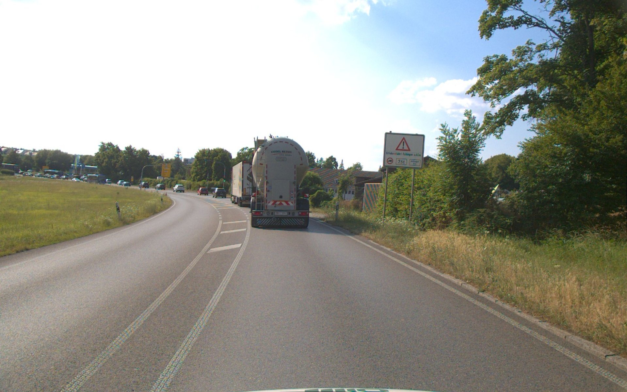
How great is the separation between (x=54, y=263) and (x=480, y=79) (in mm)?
22066

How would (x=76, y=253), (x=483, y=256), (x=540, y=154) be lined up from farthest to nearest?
(x=540, y=154) → (x=76, y=253) → (x=483, y=256)

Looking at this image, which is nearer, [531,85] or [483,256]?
[483,256]

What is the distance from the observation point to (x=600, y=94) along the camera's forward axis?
16.0 m

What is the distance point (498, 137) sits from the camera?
25.9m

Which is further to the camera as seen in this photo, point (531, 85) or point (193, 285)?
point (531, 85)

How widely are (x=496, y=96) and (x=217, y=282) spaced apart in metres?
19.8

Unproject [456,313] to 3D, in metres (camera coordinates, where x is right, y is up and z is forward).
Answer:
(1.81, -1.51, 6.93)

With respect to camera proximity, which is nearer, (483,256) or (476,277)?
(476,277)

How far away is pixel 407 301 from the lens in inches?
303

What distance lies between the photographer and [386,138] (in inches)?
790

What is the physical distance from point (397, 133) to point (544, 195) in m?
5.61

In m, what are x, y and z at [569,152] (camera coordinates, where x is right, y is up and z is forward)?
(8.10, 1.25, 17.05)

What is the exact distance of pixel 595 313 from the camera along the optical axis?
5.83m

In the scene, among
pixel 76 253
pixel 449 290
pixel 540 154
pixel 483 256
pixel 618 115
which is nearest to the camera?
pixel 449 290

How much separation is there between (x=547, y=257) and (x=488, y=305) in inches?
178

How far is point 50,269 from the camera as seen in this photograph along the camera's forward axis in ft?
34.1

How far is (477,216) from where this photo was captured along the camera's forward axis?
62.1ft

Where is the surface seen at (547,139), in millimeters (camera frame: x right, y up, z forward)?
(7761, 1720, 17865)

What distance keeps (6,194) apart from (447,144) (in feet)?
205

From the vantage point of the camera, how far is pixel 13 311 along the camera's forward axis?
668cm

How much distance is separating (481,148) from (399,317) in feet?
45.7

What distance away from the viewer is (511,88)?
25.0m
